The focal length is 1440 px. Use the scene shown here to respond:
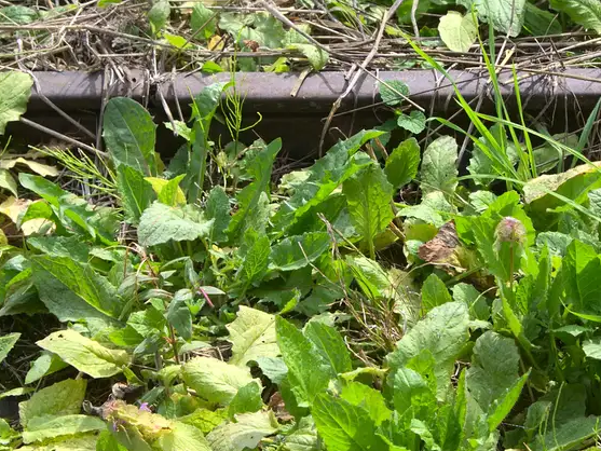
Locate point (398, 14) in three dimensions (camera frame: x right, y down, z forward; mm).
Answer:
(241, -516, 3587)

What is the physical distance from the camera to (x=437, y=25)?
355 centimetres

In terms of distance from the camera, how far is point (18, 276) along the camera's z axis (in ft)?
9.69

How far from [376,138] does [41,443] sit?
104cm

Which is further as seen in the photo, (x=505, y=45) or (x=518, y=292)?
(x=505, y=45)

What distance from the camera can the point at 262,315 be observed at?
2.84 m

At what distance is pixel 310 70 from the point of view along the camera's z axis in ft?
11.0

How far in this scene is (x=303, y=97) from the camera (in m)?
3.27

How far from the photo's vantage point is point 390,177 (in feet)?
10.2

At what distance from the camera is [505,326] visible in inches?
109

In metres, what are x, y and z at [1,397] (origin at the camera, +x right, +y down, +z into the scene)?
(-0.59, 0.34, 2.82)

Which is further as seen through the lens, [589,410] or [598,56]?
[598,56]

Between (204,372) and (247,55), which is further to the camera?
(247,55)

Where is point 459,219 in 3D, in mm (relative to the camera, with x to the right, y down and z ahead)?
(316, -11, 2889)

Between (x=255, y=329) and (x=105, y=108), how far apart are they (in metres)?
0.70

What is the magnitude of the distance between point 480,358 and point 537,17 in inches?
43.7

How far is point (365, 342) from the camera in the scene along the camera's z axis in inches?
113

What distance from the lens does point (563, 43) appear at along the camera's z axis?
11.3 ft

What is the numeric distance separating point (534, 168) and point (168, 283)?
828 mm

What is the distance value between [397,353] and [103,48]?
1262 millimetres

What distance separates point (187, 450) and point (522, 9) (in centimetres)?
151
